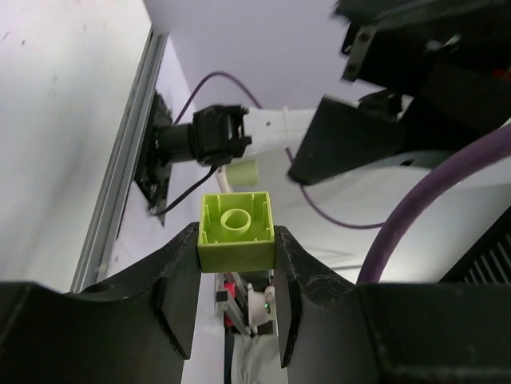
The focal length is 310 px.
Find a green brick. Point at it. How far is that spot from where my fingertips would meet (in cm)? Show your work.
Where the fingertips would meet: pixel (238, 230), depth ~ 14.9 cm
Green brick: pixel (236, 236), depth ~ 13.5 cm
Forward = object depth - fingertip depth = 13.5 - 14.9 = -1.4 cm
Right of the fingertips ~ 0.0 cm
Down from the fingertips ~ 0.1 cm
Straight-line distance = sqrt(forward**2 + right**2 + down**2) = sqrt((-1.4)**2 + 0.0**2 + 0.1**2) = 1.4 cm
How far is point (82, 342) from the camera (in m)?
0.048
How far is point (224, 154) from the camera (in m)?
0.469
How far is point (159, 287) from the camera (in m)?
0.077
